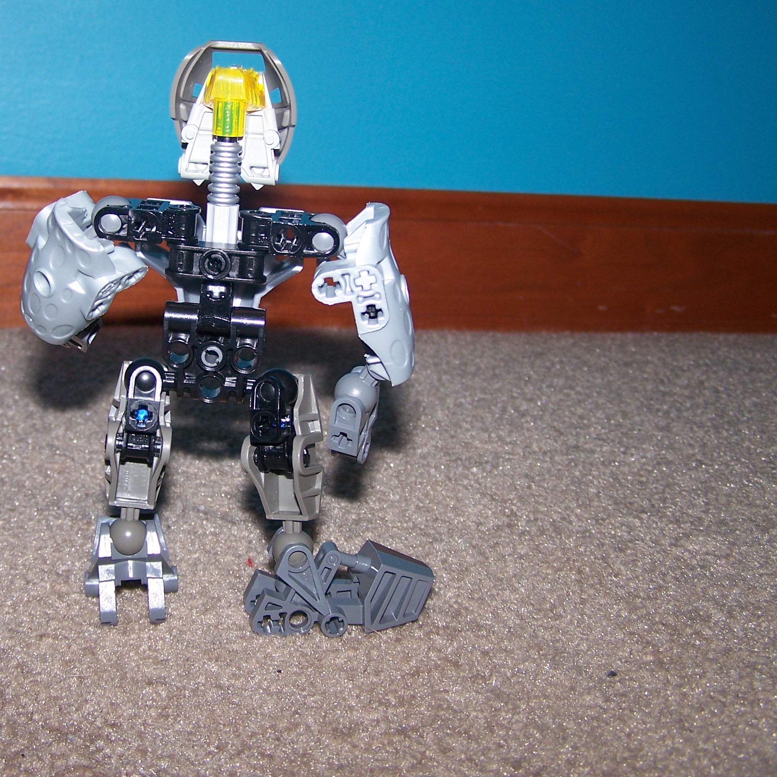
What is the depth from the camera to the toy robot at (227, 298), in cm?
31.9
